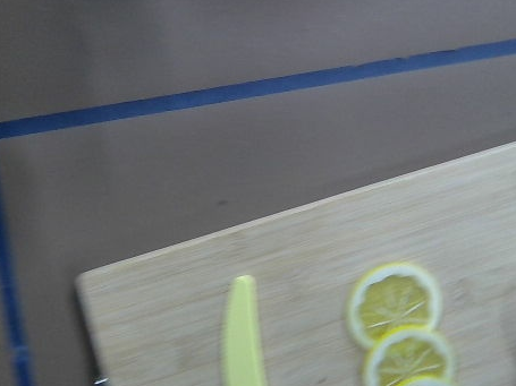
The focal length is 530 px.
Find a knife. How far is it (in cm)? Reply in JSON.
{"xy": [244, 376], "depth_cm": 32.2}
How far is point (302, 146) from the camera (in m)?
0.336
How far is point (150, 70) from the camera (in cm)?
32.5
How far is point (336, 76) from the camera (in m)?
0.338
